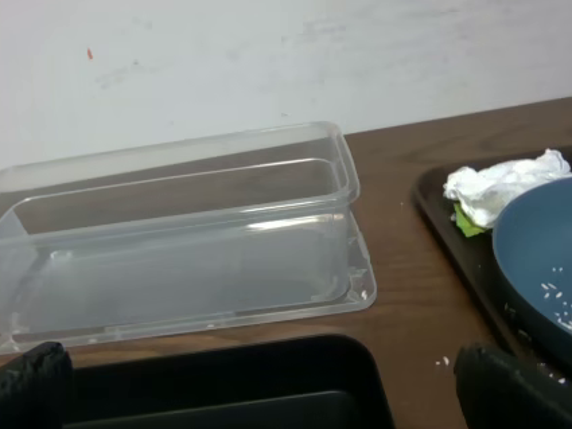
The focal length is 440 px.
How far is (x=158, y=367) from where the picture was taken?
0.852ft

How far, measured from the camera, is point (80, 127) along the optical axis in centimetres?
57.4

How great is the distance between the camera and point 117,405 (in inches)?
10.62

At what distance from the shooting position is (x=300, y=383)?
268 millimetres

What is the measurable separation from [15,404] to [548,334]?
26.6 centimetres

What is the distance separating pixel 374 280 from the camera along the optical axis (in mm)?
351

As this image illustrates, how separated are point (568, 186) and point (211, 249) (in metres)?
0.275

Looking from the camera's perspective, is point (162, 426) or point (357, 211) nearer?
point (162, 426)

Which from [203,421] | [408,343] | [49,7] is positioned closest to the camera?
[203,421]

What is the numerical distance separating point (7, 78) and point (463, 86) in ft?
1.958

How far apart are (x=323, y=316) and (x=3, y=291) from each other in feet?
0.791

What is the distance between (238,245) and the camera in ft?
0.974

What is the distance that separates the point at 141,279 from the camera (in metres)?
0.319

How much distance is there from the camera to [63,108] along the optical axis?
0.559 metres

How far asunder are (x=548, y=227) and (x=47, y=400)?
1.175 feet

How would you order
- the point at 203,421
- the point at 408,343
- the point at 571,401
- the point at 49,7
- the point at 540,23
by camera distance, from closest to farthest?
the point at 571,401 < the point at 203,421 < the point at 408,343 < the point at 49,7 < the point at 540,23

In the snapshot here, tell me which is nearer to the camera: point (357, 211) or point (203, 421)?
point (203, 421)

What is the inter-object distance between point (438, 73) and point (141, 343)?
1.620ft

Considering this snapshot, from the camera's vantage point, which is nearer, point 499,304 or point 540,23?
point 499,304

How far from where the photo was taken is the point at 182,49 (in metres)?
0.537

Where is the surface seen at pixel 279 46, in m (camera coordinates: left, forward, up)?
(0.009, 0.547, 0.211)

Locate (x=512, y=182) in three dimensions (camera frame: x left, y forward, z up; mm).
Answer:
(-198, 393, 28)

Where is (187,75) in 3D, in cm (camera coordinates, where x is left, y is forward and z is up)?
(12.7, 55.4, 17.8)
